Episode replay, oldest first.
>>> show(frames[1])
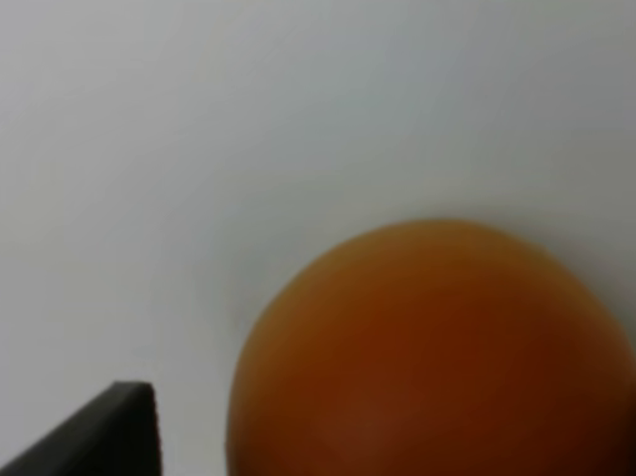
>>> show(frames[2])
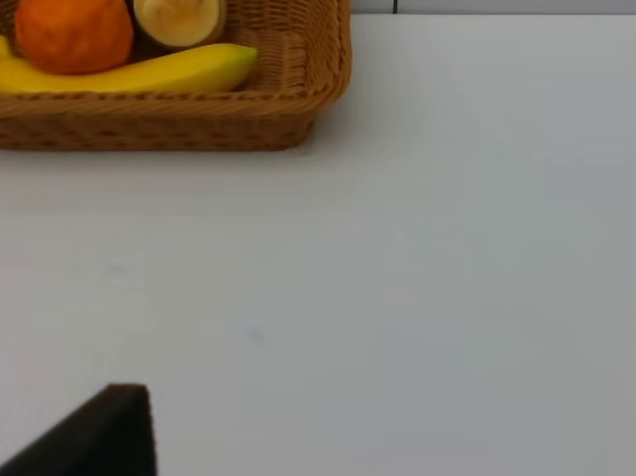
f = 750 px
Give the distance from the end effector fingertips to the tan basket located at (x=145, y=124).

43 centimetres

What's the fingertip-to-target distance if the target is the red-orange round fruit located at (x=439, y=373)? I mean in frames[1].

2 centimetres

